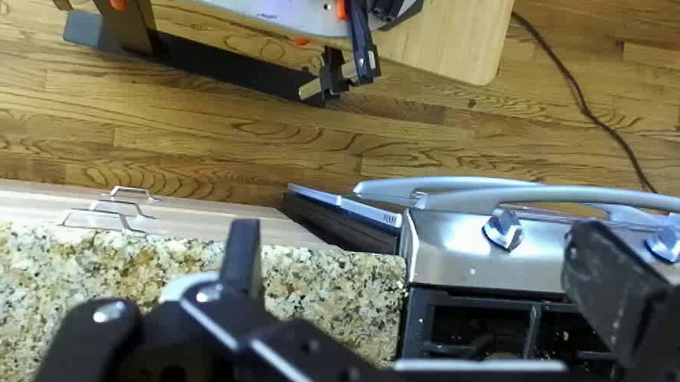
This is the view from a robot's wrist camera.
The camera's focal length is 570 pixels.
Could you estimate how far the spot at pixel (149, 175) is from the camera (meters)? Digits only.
1.462
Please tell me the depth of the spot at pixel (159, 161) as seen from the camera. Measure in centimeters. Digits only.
146.7
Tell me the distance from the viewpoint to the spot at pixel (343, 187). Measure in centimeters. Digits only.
161.5
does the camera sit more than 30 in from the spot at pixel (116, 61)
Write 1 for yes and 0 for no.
1
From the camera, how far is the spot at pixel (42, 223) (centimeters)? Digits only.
59.5
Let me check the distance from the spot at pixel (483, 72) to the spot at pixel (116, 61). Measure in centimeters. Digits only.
107.6
